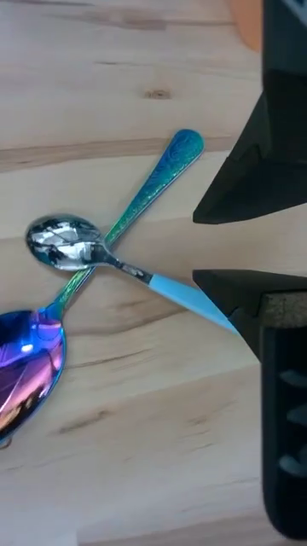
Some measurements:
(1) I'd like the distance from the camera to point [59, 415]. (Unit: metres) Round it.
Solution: 0.12 m
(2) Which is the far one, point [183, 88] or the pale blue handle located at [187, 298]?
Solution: Point [183, 88]
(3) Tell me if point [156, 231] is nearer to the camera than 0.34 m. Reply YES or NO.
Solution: YES
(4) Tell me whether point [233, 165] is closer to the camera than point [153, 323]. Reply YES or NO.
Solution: YES
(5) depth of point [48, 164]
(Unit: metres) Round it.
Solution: 0.15 m
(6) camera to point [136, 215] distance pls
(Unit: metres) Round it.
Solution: 0.15 m
